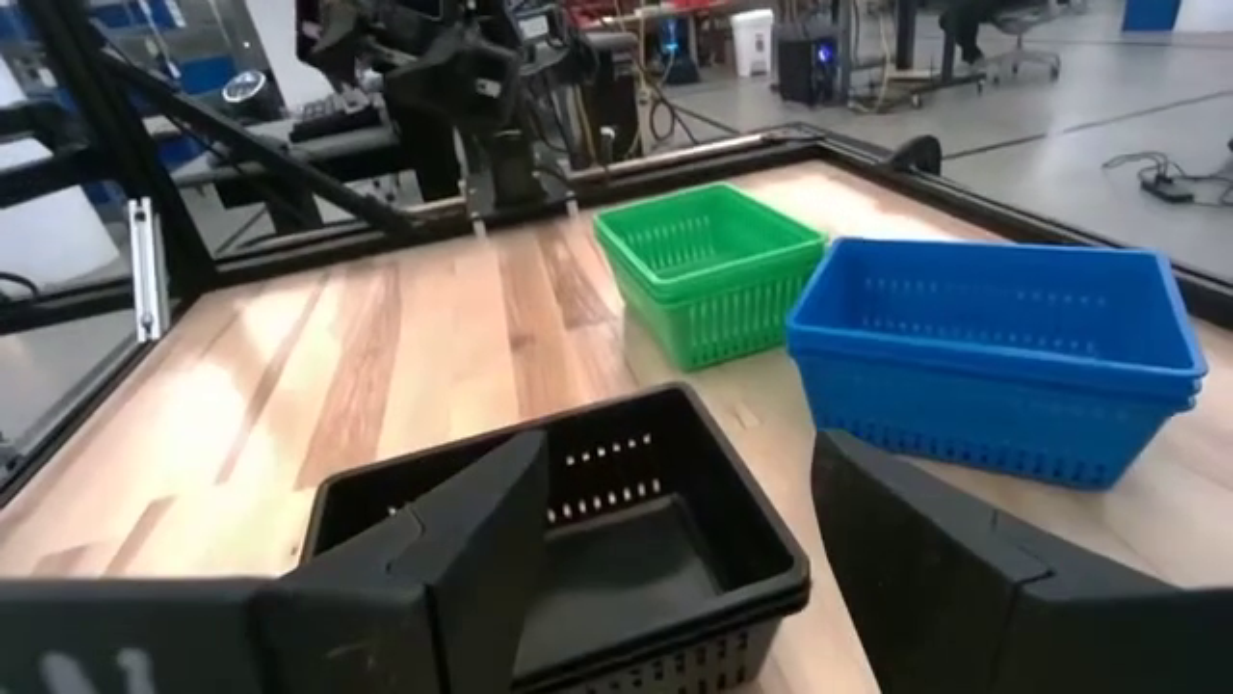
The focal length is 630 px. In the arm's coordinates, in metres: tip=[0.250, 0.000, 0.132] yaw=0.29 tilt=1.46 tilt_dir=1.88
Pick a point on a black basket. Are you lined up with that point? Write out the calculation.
Black basket: pixel (577, 521)
Where the gripper would land, going straight down: below the image
Error right in the image ~ -0.055 m
Error up in the image ~ 0.135 m
Image right, in the arm's axes = (cos(yaw), sin(yaw)) = (cos(0.29), sin(0.29)) = (0.958, 0.286)
Image up, in the arm's axes = (-sin(yaw), cos(yaw)) = (-0.286, 0.958)
Move = error right * image right + error up * image up = -0.055 * (0.958, 0.286) + 0.135 * (-0.286, 0.958) = (-0.091, 0.114) m
New position = tip + move = (0.250, 0.000) + (-0.091, 0.114) = (0.159, 0.114) m
Distance to move = sqrt((-0.091)**2 + 0.114**2) = 0.146 m
Lined up (within 0.02 m)? 0.146 >= 0.02, so no
